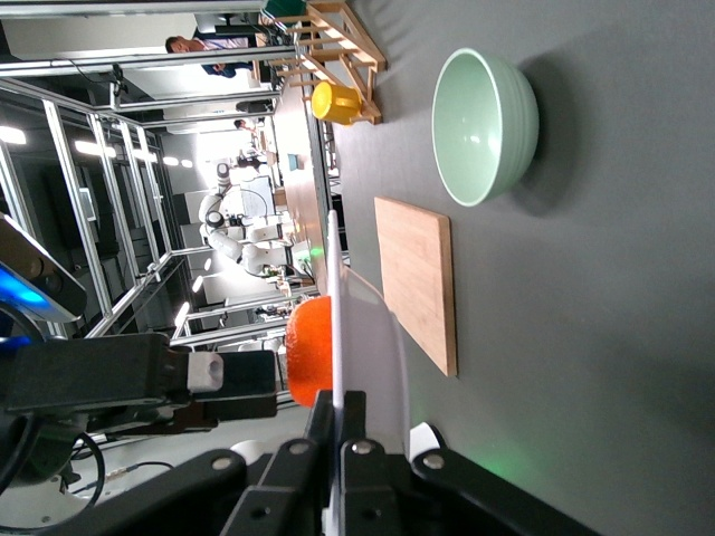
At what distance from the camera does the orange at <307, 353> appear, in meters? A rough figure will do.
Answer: 0.21 m
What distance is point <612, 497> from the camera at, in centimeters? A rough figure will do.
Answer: 35 cm
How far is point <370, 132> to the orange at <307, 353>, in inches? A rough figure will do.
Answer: 29 in
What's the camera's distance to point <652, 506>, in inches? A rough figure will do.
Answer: 12 in
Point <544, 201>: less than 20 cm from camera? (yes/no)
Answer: no
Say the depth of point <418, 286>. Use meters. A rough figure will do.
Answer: 0.70 m
